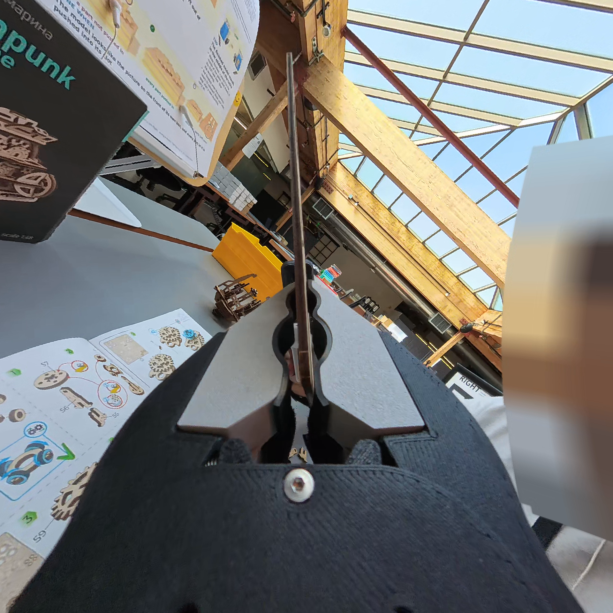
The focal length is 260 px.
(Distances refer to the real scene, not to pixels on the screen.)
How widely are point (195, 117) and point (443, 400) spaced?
521 mm

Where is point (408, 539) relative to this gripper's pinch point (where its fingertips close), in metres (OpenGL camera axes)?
(0.018, -0.054, 0.109)

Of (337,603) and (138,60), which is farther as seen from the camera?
(138,60)

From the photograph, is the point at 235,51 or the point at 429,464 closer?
the point at 429,464

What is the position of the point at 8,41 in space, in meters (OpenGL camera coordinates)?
(-0.166, 0.148, -0.143)

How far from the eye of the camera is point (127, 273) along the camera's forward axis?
33.1 cm

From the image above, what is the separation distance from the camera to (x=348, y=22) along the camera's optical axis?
4182 millimetres

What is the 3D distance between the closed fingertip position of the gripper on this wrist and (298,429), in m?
0.274

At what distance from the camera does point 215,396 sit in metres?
0.072

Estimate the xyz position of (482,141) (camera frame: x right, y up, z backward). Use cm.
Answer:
(336.0, 314.6, -491.6)

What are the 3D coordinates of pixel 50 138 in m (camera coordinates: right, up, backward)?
(-0.192, 0.126, -0.193)

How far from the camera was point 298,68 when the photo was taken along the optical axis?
4192 millimetres

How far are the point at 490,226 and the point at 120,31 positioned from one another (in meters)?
5.017

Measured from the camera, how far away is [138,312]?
0.289 metres

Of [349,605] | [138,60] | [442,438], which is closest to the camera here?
[349,605]

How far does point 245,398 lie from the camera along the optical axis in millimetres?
72

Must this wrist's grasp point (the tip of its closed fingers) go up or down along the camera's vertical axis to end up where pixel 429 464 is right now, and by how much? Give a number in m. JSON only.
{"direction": "down", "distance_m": 0.049}

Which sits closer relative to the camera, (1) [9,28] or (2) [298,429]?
(1) [9,28]

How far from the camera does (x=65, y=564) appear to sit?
0.044 m

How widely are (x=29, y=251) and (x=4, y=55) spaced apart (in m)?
0.156

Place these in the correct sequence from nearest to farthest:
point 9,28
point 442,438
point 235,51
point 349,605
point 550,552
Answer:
point 349,605 → point 442,438 → point 9,28 → point 550,552 → point 235,51

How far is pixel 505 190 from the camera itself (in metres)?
4.076

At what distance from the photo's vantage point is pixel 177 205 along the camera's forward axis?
3054mm

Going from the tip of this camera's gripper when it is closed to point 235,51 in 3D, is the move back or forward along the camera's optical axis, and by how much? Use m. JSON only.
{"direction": "forward", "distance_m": 0.271}

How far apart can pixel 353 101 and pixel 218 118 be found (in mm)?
4855

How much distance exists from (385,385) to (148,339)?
0.266 meters

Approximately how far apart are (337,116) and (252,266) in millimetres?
4703
